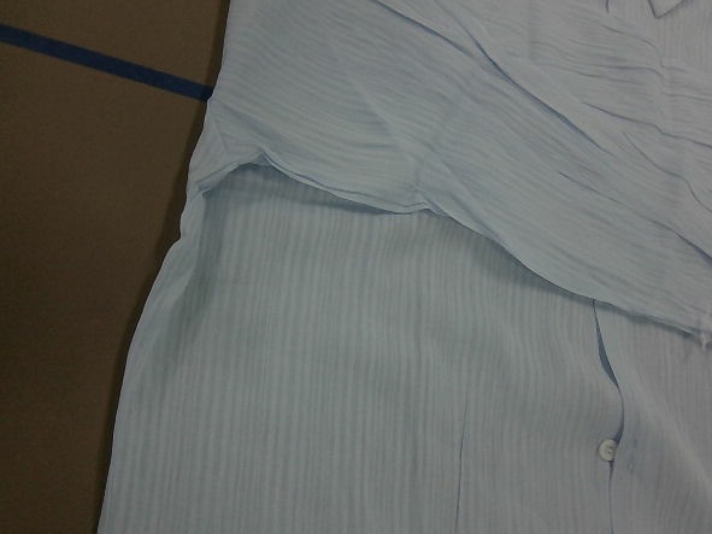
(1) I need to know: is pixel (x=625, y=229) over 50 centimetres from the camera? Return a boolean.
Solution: false
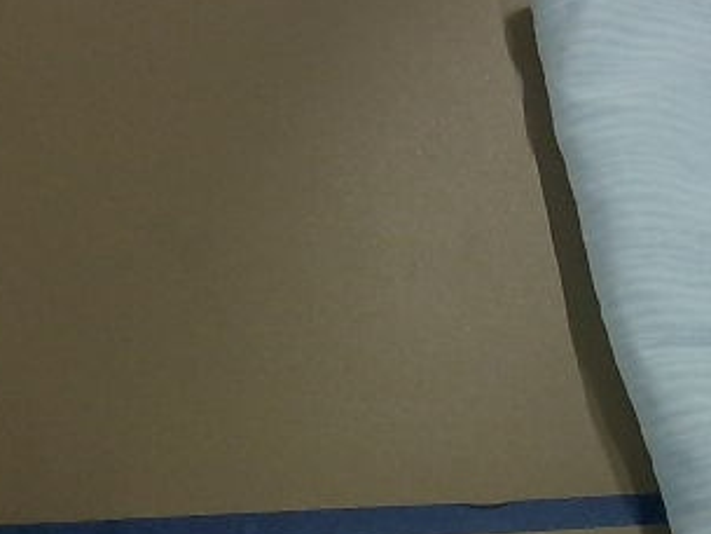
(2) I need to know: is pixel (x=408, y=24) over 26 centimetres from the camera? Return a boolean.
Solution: true
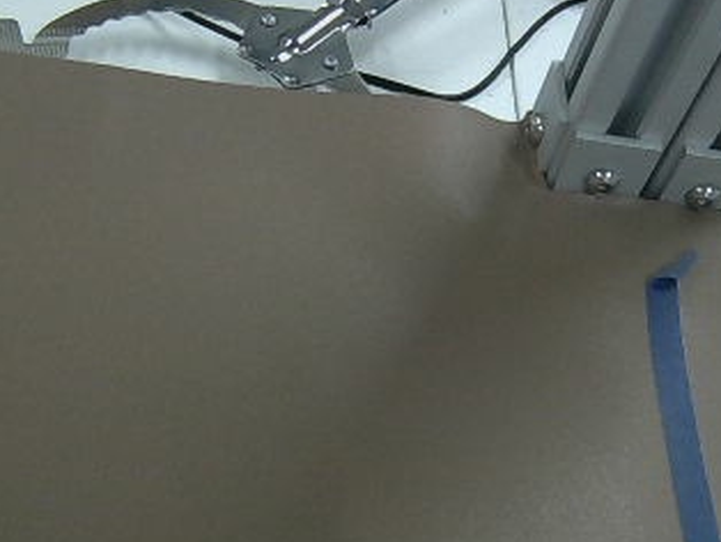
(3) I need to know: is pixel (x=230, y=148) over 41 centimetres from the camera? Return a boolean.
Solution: false
